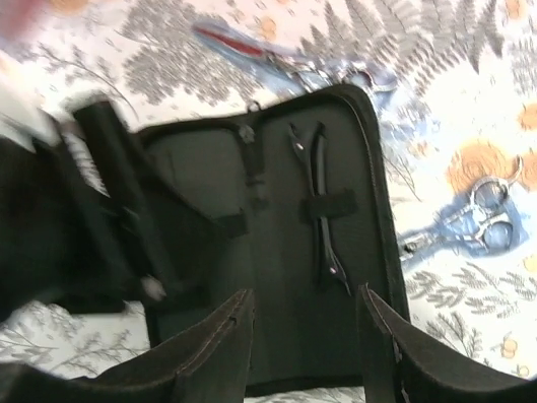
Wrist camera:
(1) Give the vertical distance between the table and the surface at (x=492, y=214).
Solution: around 0.0 inches
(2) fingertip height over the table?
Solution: around 6.0 inches
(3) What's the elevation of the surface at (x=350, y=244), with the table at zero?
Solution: around 0.7 inches
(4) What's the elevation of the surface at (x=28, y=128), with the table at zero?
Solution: around 6.4 inches
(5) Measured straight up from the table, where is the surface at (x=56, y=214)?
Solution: around 6.1 inches
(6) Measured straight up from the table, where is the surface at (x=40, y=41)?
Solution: around 0.0 inches
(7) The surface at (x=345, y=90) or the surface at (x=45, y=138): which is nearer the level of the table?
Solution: the surface at (x=345, y=90)
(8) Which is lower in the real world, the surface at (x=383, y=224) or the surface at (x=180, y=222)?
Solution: the surface at (x=383, y=224)
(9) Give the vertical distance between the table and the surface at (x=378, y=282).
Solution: around 0.9 inches
